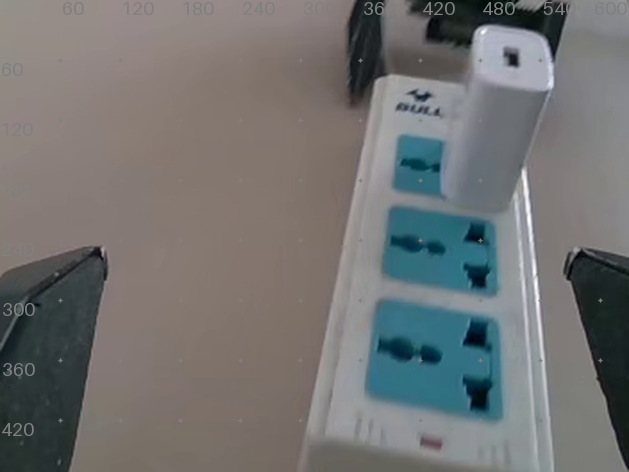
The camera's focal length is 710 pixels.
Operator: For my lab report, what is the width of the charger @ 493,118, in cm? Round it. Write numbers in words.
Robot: two centimetres
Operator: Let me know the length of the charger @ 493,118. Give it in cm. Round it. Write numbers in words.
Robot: five centimetres
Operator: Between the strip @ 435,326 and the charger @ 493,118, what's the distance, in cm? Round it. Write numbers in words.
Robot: six centimetres
